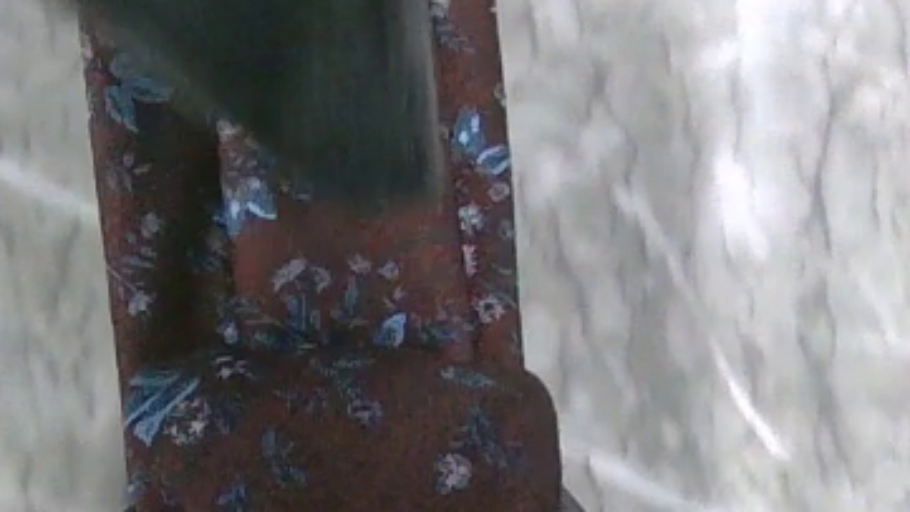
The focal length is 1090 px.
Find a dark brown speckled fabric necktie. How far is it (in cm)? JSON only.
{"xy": [344, 457], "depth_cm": 9.8}
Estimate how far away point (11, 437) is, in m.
0.157
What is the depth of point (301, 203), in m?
0.115
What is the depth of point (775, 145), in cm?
16.7
